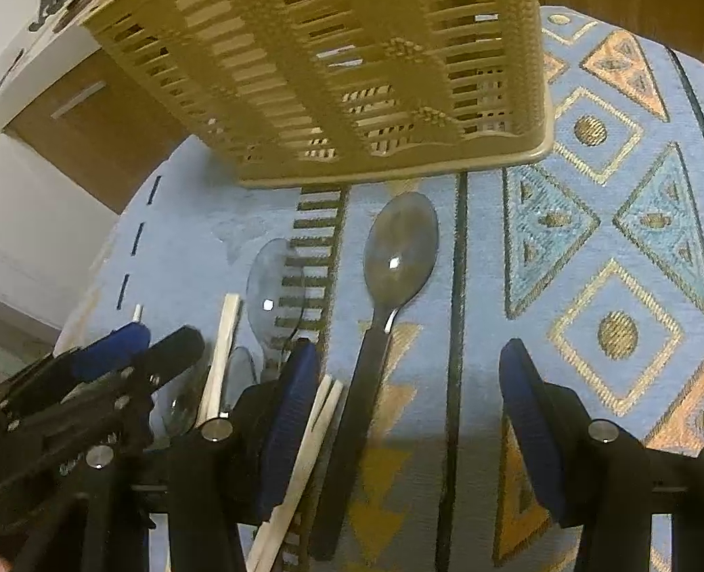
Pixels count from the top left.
Operator: Is the separation between the surface at (640, 38) and the camera under 310 mm? Yes or no?
Robot: Yes
Operator: What is the distance between the camera and the surface at (187, 276), in mm? Number only.
Robot: 243
Operator: For this image, determine the depth of the surface at (644, 353). [mm] Number only.
Robot: 130
Operator: How far from the camera would you say the surface at (405, 438) is, in mm? Number only.
Robot: 160
